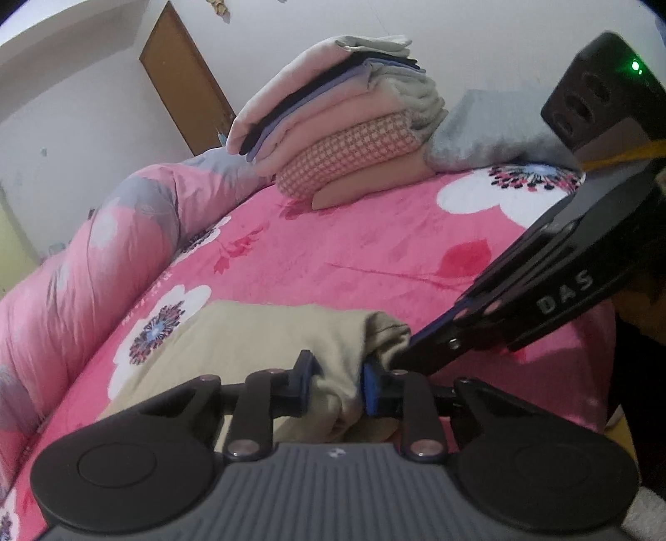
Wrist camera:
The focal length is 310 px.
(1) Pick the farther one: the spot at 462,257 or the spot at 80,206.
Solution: The spot at 80,206.
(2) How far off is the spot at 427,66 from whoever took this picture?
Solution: Approximately 1035 mm.
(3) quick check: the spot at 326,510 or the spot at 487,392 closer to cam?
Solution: The spot at 326,510.
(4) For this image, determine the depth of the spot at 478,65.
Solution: Approximately 908 mm.
